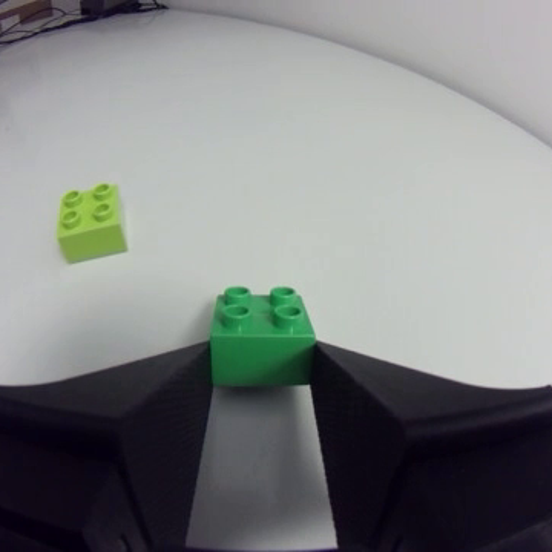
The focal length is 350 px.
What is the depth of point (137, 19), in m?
0.637
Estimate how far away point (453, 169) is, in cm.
24.3
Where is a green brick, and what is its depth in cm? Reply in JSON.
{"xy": [264, 333], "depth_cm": 10.5}
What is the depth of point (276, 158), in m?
0.224
